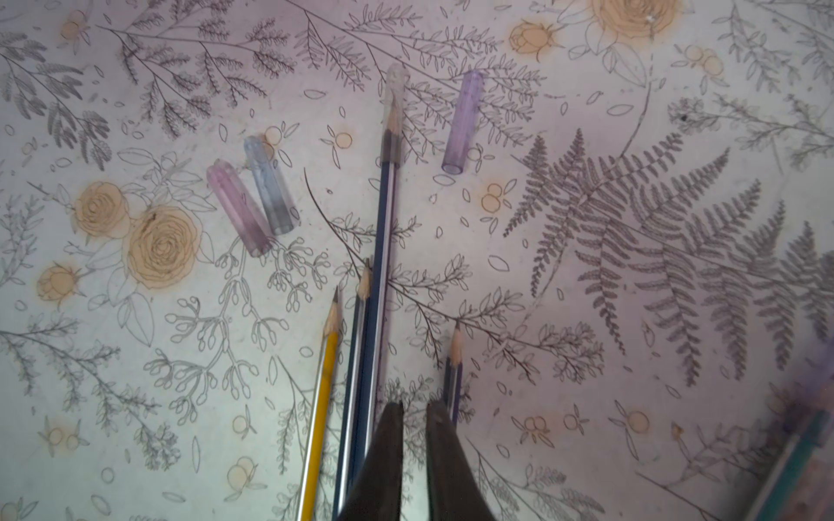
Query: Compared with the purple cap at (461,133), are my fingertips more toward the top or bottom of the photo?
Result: bottom
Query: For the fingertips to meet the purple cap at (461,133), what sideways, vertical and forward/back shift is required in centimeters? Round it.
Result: 2 to the right, then 7 up, then 8 forward
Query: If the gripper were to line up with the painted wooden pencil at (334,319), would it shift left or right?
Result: left
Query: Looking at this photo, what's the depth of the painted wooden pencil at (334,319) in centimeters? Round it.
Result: 13
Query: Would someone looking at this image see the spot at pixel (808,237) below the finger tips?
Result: no
